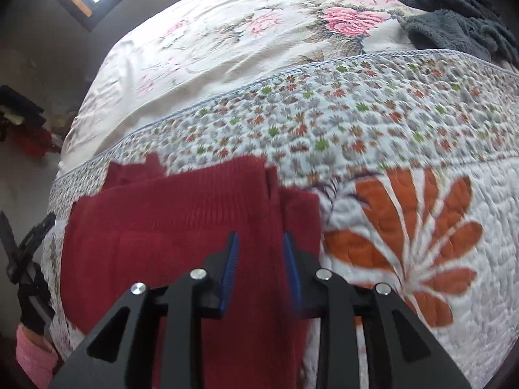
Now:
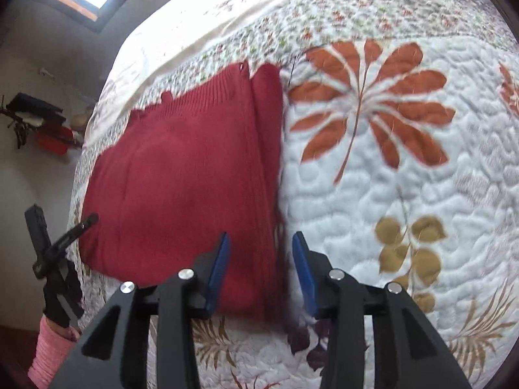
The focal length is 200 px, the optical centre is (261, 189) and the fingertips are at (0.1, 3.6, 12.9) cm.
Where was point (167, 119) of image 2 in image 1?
[158, 207]
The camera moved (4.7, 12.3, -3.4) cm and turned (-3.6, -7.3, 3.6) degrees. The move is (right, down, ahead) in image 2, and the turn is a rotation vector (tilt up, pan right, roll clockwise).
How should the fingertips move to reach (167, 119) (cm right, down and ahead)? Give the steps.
Match in image 1: (158, 207)
Lens distortion: too large to triangulate
Depth by eye ≈ 28.3 cm
Right of the camera ≈ -15.1 cm
Down from the camera ≈ -11.3 cm
From the fingertips = (right, down, depth) - fingertips = (-15.1, -11.3, 28.3) - (0.1, 3.6, 12.9) = (-15.2, -14.9, 15.4) cm
Would closing now pinch that exact spot? no
